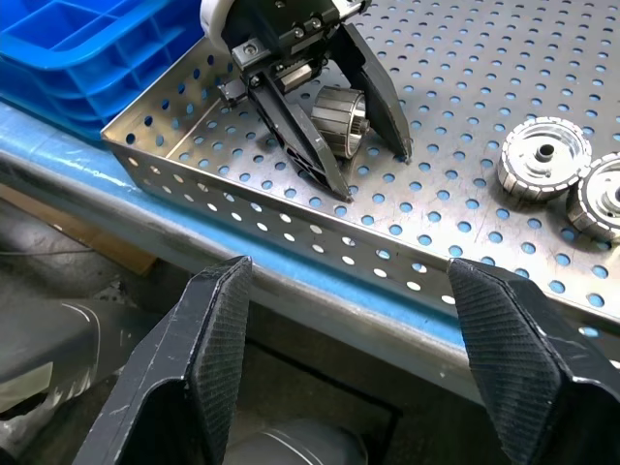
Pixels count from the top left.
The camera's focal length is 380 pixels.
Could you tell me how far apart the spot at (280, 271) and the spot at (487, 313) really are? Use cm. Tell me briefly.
approx 12.0 cm
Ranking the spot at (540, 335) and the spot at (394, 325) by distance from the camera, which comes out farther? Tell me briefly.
The more distant is the spot at (394, 325).
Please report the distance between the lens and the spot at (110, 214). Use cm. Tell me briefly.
Estimated at 23.1 cm.
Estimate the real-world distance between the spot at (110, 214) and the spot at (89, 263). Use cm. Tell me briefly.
Roughly 108.8 cm in a straight line.
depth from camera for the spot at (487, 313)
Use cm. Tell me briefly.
Roughly 8.3 cm.
